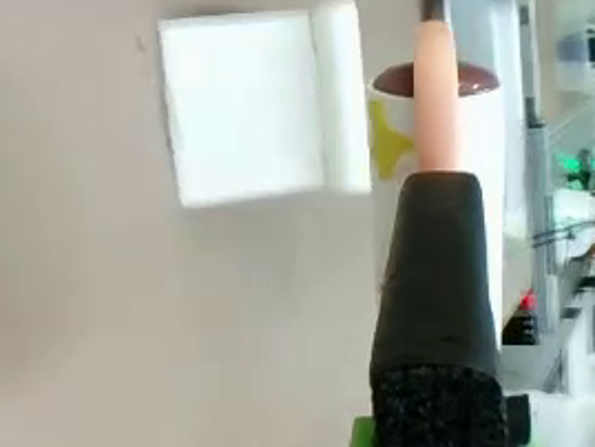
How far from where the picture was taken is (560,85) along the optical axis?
223.9 cm

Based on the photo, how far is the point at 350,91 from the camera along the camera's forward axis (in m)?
0.442

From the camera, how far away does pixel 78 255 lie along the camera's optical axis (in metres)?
0.381

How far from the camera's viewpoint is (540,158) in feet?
6.793

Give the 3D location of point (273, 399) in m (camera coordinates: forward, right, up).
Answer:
(0.544, -0.018, -0.121)

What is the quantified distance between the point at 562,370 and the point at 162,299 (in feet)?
6.645

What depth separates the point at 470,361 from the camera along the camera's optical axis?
117mm

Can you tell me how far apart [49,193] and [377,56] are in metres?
0.395

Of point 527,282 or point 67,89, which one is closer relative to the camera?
point 67,89

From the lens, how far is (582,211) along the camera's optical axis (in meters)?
2.122

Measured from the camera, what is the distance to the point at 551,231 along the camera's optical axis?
211.6 cm

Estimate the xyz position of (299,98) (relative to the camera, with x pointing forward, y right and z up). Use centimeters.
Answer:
(44.9, 0.1, 7.0)

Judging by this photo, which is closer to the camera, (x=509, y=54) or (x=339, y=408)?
(x=339, y=408)

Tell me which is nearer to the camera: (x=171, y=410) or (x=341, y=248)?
(x=171, y=410)

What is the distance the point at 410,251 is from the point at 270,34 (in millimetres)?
309

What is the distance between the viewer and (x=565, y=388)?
2.200 meters

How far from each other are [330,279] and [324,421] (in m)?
0.110

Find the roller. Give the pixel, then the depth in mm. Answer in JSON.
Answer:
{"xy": [434, 91], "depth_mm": 206}
